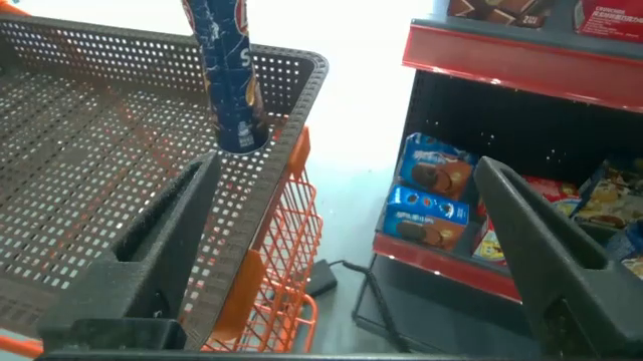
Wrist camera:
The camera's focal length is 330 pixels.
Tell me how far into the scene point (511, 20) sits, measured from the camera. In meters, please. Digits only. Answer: 0.312
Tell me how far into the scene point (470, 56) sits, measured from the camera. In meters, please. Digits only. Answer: 0.320
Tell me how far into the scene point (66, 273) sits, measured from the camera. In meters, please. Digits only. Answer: 0.307
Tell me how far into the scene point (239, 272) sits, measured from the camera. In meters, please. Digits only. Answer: 0.234
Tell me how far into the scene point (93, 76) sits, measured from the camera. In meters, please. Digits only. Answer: 0.479
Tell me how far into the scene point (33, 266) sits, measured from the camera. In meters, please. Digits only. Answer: 0.311
